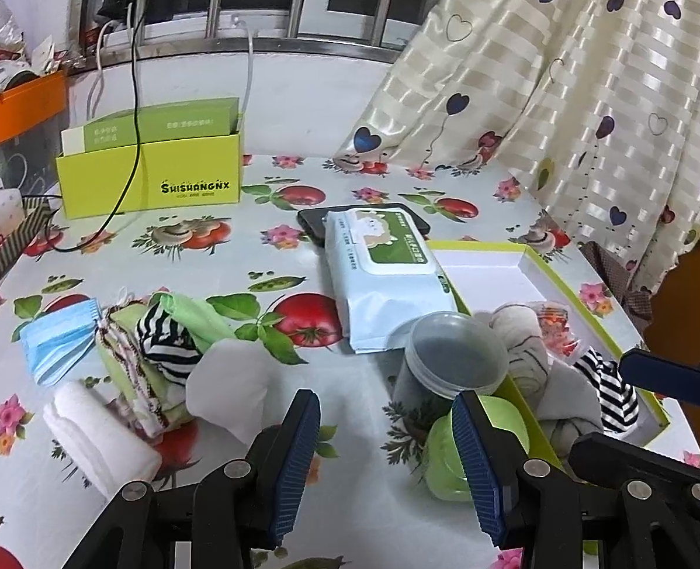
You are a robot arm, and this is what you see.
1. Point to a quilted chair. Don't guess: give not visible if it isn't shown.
not visible
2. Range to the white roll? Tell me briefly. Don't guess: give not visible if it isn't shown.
16.7 cm, roughly.
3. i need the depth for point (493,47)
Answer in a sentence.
The depth is 44.4 cm.
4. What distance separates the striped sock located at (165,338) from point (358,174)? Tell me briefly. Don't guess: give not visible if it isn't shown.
Looks like 47.3 cm.
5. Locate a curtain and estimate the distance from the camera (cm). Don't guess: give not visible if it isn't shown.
(590,92), 49.4 cm
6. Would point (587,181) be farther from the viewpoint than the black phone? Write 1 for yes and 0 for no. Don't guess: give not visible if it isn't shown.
1
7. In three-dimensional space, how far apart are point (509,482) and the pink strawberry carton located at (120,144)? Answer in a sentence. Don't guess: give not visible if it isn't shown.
not visible
